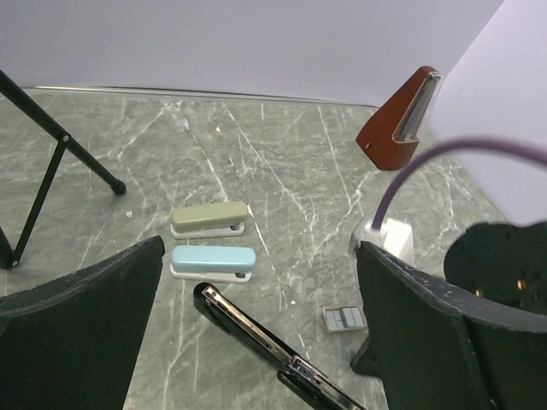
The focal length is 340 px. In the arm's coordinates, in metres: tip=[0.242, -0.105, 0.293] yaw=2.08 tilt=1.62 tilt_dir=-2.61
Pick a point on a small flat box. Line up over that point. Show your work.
Small flat box: pixel (344, 319)
Where the gripper would land: (185, 396)
Offset right in the picture ≈ 0.193 m
Offset up in the picture ≈ 0.108 m
Picture right, in the arm's axes = (cos(yaw), sin(yaw)) = (cos(2.08), sin(2.08)) = (-0.487, 0.873)
Picture up, in the arm's axes = (-sin(yaw), cos(yaw)) = (-0.873, -0.487)
Move = offset right · picture right + offset up · picture up = 0.193 · (-0.487, 0.873) + 0.108 · (-0.873, -0.487) = (-0.188, 0.116) m
New position = tip + move = (0.242, -0.105) + (-0.188, 0.116) = (0.054, 0.011) m
Length of the move = √((-0.188)² + 0.116²) = 0.221 m
Lined up before moving (within 0.02 m)? 0.221 ≥ 0.02, so no
